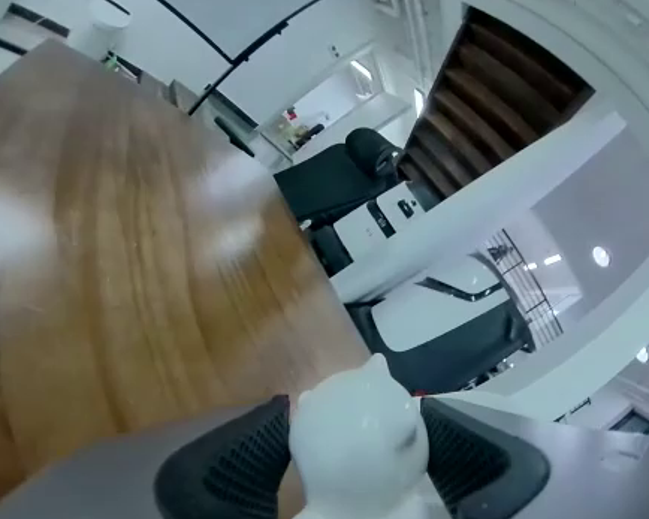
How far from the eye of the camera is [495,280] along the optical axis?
1.046 metres

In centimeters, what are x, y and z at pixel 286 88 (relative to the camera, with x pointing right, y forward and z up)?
(-53.1, 260.3, 217.9)

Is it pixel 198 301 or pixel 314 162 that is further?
pixel 314 162

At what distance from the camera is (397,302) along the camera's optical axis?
4.380ft

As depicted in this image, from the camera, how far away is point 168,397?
12.3cm

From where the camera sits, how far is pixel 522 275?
4.262 meters

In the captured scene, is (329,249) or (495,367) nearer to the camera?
(495,367)

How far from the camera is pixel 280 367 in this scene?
228mm

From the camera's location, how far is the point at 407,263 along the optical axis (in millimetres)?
1236

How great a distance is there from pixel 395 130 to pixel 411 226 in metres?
2.731

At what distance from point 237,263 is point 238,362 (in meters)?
0.132

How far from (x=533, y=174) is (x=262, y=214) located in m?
1.384

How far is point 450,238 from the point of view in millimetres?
1138

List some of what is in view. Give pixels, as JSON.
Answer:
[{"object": "figurine", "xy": [349, 486]}]

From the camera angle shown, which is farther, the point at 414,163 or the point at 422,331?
the point at 414,163

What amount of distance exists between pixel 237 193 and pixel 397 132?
3.472 m

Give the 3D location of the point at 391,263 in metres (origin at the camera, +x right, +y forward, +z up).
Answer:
(0.345, 1.141, -0.019)

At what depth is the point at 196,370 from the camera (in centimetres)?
15.3
